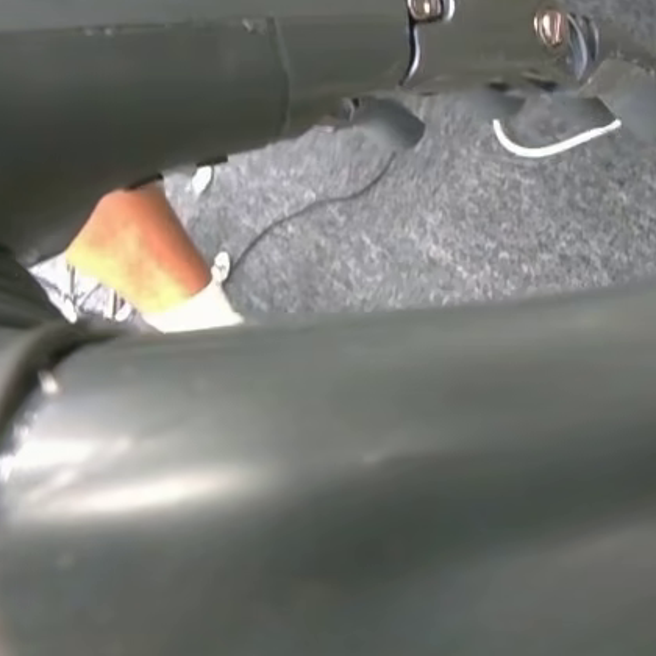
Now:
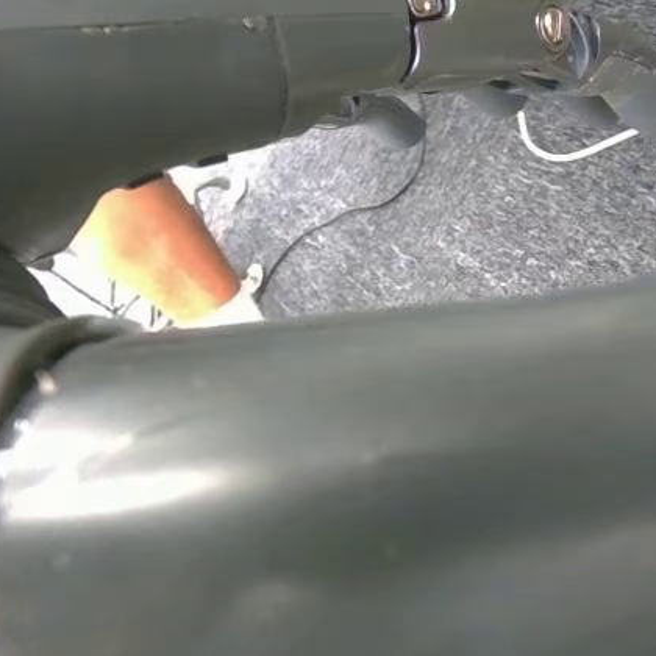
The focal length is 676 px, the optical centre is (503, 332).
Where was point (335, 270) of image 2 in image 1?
[304, 261]
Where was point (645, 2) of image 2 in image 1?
out of view
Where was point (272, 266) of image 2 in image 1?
[240, 255]
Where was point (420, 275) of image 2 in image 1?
[392, 266]
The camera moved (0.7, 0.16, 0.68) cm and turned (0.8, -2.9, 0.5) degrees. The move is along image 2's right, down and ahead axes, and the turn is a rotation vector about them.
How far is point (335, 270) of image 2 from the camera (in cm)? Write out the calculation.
Same point in image 1: (304, 261)
Lens distortion: small
With the camera's turn undone = (304, 261) rotated by (-0.8, 2.9, -0.5) degrees = (340, 273)
Shift in x = 340 - 335 = 5 px, too small to triangulate
Estimated depth: about 94.2 cm
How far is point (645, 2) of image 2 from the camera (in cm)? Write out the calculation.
Same point in image 1: out of view, so can't triangulate
Estimated depth: about 74.1 cm
